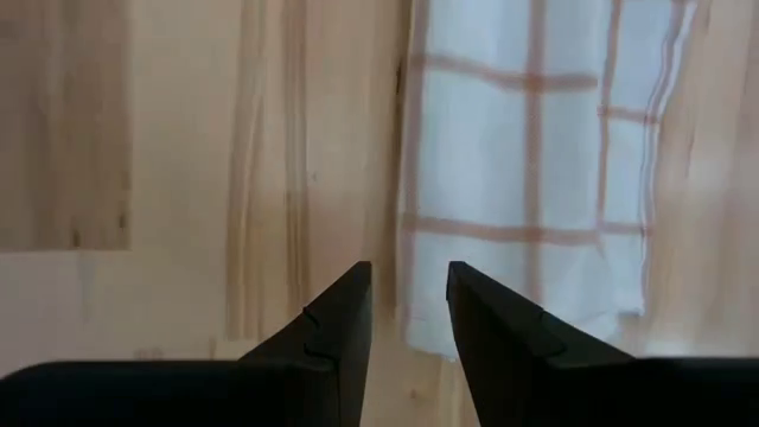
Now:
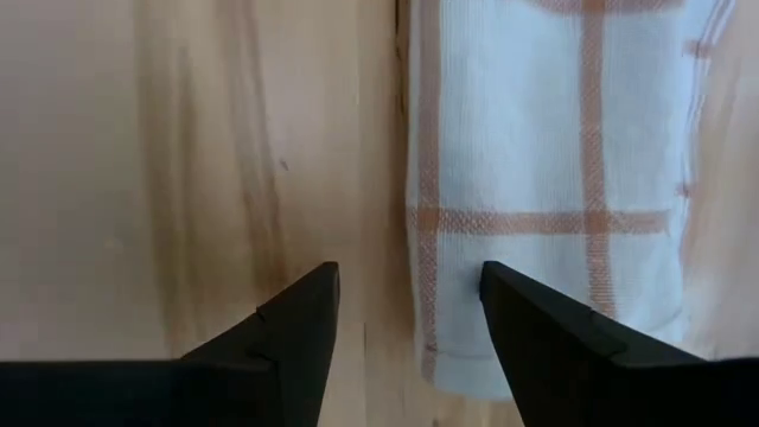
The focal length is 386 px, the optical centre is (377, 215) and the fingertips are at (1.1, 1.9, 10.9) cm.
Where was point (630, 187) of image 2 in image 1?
[559, 211]
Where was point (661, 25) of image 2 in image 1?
[581, 100]
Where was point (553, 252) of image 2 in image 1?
[500, 253]
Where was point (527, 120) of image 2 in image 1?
[488, 158]
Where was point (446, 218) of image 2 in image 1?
[423, 222]
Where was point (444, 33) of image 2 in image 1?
[428, 98]
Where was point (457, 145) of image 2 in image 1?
[431, 173]
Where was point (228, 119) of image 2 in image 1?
[282, 145]
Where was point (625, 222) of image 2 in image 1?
[554, 236]
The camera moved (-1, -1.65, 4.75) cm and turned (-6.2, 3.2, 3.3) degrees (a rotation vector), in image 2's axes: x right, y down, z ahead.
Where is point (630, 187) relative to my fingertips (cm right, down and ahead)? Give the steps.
Same point in image 1: (559, 211)
Lens distortion: small
Corrected for the turn = (559, 211) rotated by (6.2, -3.2, -3.3) degrees = (533, 160)
Parallax in x = 533 − 630 = -97 px
Pixels from centre = 533 − 377 = 156 px
Depth = (focal length × move right − pixels from centre × move ahead) ÷ parallax = (386 × (-1) − 156 × 4.75) ÷ (-97) = (-386 − 741) ÷ (-97) = -1127 ÷ (-97) = 11.6 cm
Right of the camera = (x − centre x) × depth ÷ focal length = (630 − 377) × 11.6 ÷ 386 = 7.6 cm
Down from the camera = (y − centre y) × depth ÷ focal length = (187 − 215) × 11.6 ÷ 386 = -0.8 cm
Offset = (right, down, depth) − fingertips = (7.6, -0.8, 11.6) − (1.1, 1.9, 10.9) = (6.5, -2.7, 0.7) cm
Between the fingers? no
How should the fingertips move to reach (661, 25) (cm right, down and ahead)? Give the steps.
Same point in image 1: (581, 100)
Lens distortion: small
Corrected for the turn = (581, 100) rotated by (6.2, -3.2, -3.3) degrees = (554, 45)
Parallax in x = 554 − 661 = -107 px
Pixels from centre = 554 − 377 = 177 px
Depth = (focal length × move right − pixels from centre × move ahead) ÷ parallax = (386 × (-1) − 177 × 4.75) ÷ (-107) = (-386 − 840.75) ÷ (-107) = -1226.75 ÷ (-107) = 11.5 cm
Right of the camera = (x − centre x) × depth ÷ focal length = (661 − 377) × 11.5 ÷ 386 = 8.5 cm
Down from the camera = (y − centre y) × depth ÷ focal length = (25 − 215) × 11.5 ÷ 386 = -5.7 cm
Offset = (right, down, depth) − fingertips = (8.5, -5.7, 11.5) − (1.1, 1.9, 10.9) = (7.4, -7.6, 0.6) cm
Between the fingers? no
